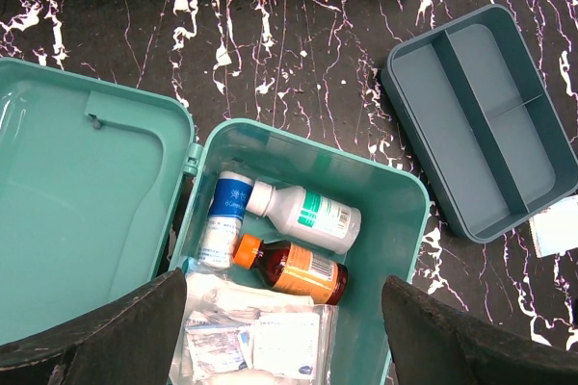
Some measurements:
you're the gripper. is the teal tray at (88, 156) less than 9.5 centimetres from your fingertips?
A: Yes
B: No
B: No
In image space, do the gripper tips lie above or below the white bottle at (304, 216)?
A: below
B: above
A: below
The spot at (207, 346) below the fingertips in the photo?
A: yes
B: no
A: yes
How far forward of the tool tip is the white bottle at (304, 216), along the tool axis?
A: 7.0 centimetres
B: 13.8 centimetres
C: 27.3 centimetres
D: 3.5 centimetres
B: 13.8 centimetres
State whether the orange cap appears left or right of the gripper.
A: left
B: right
A: left
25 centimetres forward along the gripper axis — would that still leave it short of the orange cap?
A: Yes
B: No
B: No
